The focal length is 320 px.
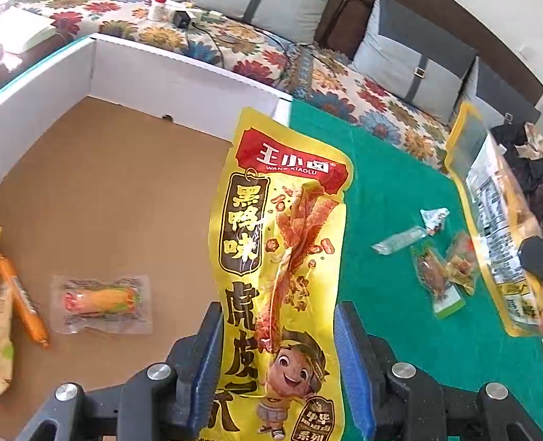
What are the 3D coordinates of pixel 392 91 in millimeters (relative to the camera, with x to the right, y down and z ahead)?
(532, -573, 1263)

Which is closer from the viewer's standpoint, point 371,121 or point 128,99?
point 128,99

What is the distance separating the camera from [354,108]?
95.8cm

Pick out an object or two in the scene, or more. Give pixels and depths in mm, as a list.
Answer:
- box (17, 122): 266 mm
- yellow snack pouch (281, 287): 130 mm

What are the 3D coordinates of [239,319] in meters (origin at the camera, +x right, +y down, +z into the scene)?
(-0.013, 0.040, 0.126)

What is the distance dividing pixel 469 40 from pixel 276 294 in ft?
5.694

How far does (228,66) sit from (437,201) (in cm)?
68.9

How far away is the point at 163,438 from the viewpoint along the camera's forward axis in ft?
0.203

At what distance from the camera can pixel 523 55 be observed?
3.984ft

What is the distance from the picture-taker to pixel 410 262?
18.35 inches

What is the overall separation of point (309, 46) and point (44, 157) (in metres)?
1.192

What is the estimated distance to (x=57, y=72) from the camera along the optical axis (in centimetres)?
30.7

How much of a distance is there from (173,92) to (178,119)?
0.045 metres

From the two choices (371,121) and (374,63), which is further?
(374,63)

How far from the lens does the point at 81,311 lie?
24.7 cm

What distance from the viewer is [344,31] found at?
127.0 cm

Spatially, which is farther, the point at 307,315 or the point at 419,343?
the point at 419,343

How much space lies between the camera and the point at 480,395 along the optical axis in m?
0.066
